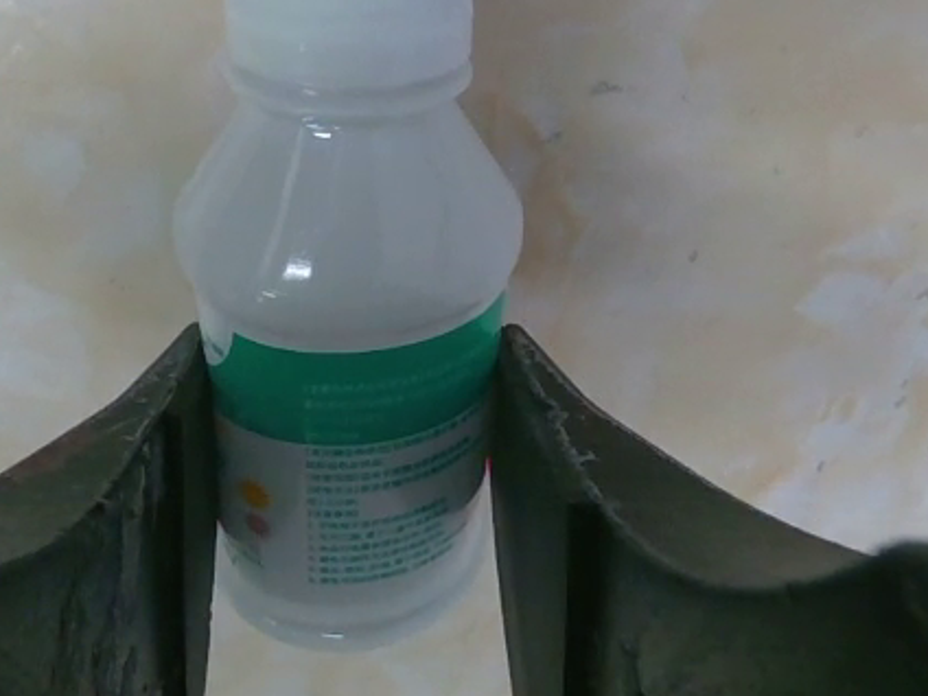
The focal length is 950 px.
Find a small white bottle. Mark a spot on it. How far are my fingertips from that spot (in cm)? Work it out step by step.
Where the fingertips would meet: pixel (363, 343), depth ~ 14.9 cm
Small white bottle: pixel (344, 211), depth ~ 11.0 cm
Forward = object depth - fingertip depth = 11.0 - 14.9 = -3.9 cm
Right of the fingertips ~ -0.1 cm
Down from the fingertips ~ -2.1 cm
Straight-line distance = sqrt(forward**2 + right**2 + down**2) = sqrt((-3.9)**2 + (-0.1)**2 + (-2.1)**2) = 4.4 cm
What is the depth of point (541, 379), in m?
0.116
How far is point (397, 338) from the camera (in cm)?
11.4
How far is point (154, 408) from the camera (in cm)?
10.5
